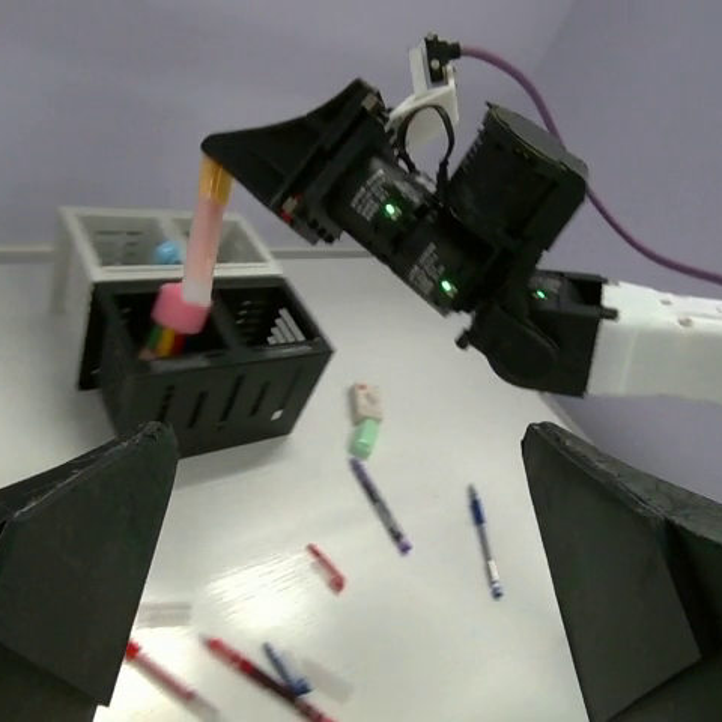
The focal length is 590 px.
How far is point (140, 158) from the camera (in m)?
0.674
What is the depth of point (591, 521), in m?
0.107
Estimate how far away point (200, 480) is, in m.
0.545
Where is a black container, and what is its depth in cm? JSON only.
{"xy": [238, 387], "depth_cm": 51.0}
